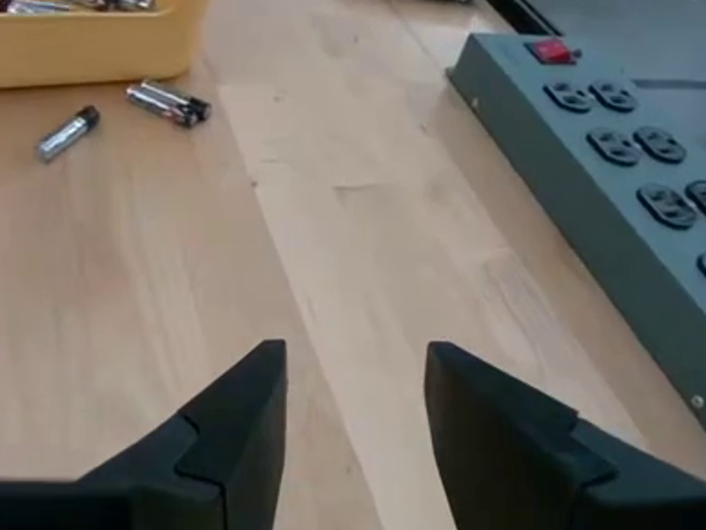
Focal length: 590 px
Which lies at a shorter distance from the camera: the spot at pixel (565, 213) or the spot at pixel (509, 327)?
The spot at pixel (509, 327)
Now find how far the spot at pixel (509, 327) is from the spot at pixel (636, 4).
332.1 cm
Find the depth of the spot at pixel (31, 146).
29.3 cm
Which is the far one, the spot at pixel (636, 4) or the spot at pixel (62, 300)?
The spot at pixel (636, 4)
